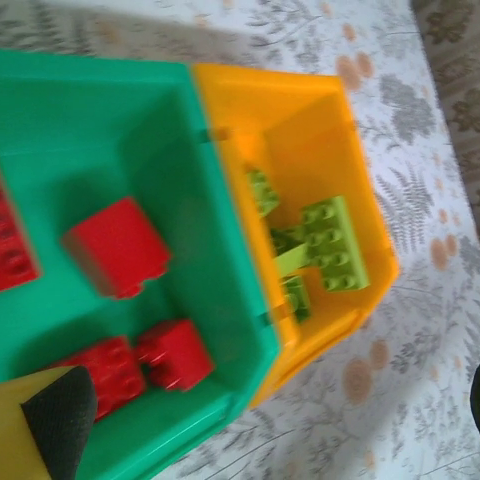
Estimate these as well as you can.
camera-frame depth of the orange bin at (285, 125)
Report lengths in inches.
11 in.
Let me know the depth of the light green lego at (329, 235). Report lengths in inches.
10 in.
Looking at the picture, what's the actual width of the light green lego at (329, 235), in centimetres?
4 cm.
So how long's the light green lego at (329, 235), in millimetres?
61 mm.
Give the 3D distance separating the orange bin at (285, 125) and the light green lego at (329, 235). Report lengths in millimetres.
89 mm.
